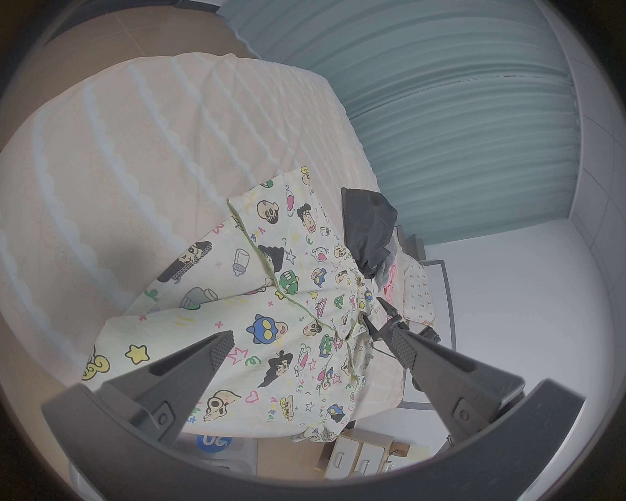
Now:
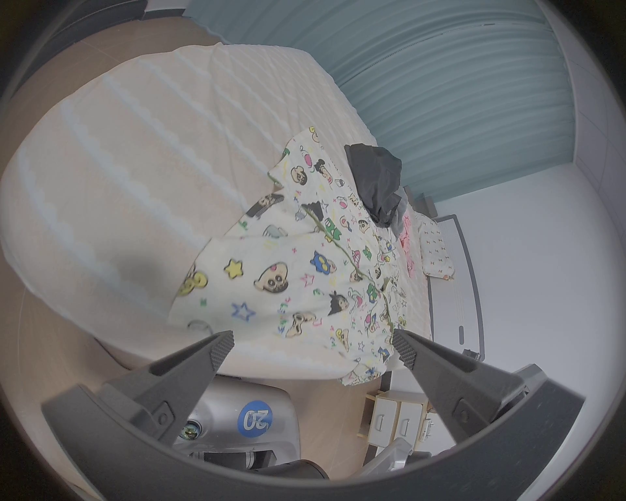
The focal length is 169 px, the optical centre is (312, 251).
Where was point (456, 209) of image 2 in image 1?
[446, 255]
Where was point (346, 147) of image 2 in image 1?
[343, 189]
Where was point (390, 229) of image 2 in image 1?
[374, 280]
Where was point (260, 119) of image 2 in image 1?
[247, 157]
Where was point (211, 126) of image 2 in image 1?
[182, 166]
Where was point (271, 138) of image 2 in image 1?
[255, 182]
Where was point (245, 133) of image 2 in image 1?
[223, 176]
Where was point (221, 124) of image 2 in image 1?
[196, 164]
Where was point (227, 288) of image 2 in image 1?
hidden
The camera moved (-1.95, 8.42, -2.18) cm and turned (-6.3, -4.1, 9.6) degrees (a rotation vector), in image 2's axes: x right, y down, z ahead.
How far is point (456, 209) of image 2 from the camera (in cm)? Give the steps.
In image 1: (446, 255)
Lens distortion: too large to triangulate
Depth by eye ≈ 157.3 cm
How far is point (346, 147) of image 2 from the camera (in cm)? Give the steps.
In image 1: (343, 189)
Lens distortion: too large to triangulate
Depth by eye ≈ 53.8 cm
